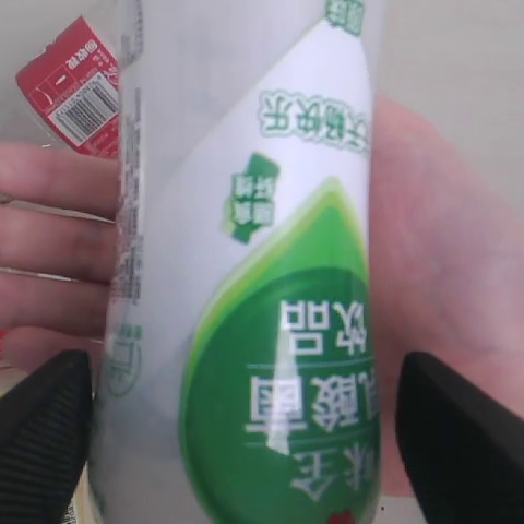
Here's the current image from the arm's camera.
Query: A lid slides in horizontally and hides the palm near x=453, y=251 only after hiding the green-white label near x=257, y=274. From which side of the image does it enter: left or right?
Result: left
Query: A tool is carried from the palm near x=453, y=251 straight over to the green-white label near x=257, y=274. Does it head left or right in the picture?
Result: left
